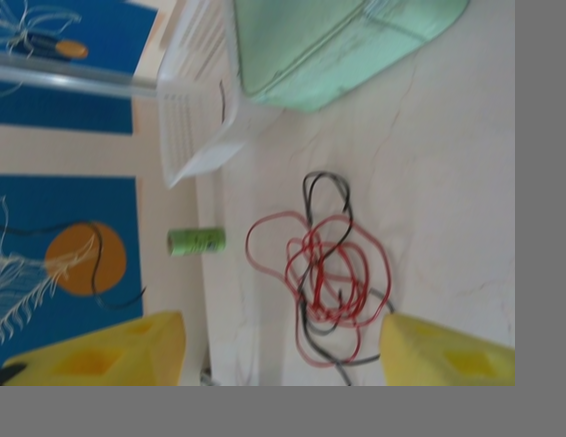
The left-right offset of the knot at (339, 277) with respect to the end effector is 0.07 meters right.
